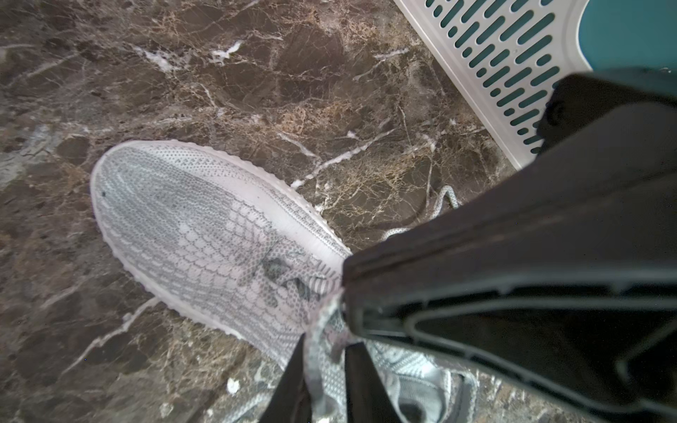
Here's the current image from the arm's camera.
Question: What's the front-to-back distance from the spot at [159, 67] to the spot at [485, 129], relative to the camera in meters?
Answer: 0.097 m

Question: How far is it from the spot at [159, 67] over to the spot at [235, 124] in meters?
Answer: 0.062 m

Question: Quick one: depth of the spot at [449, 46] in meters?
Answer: 0.241 m

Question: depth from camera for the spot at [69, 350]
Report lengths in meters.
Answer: 0.131 m

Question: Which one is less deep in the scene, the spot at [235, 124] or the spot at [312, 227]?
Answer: the spot at [312, 227]

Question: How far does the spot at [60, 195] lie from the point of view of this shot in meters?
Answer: 0.140 m

